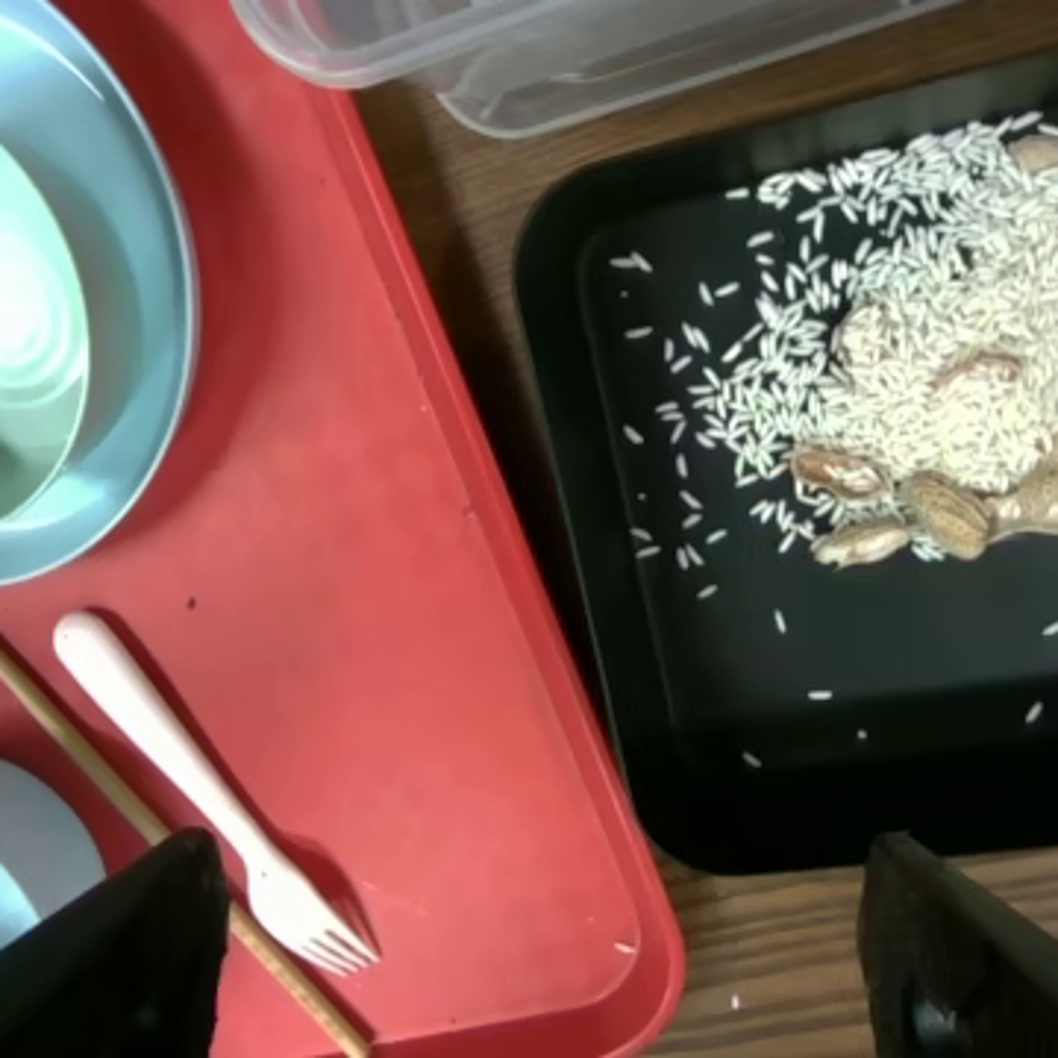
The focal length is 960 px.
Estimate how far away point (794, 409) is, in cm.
25.7
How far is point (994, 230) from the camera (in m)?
0.236
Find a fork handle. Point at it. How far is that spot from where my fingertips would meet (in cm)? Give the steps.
Where the fingertips would meet: at (538, 876), depth ~ 9.5 cm
Fork handle: at (89, 648), depth ~ 31.0 cm
Ahead = object depth - fingertip depth = 31.0 - 9.5 = 21.5 cm
Right of the fingertips ~ -14.7 cm
Down from the fingertips ~ 0.5 cm
Total distance = sqrt(ahead**2 + right**2 + down**2) = sqrt(21.5**2 + (-14.7)**2 + 0.5**2) = 26.0 cm
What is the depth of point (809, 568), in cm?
26.9
